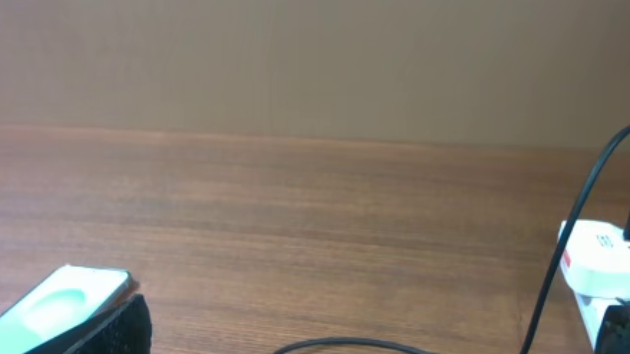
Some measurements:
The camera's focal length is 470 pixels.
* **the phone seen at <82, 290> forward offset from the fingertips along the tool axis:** 8 inches
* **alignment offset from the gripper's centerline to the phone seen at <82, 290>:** left by 9 inches, down by 7 inches
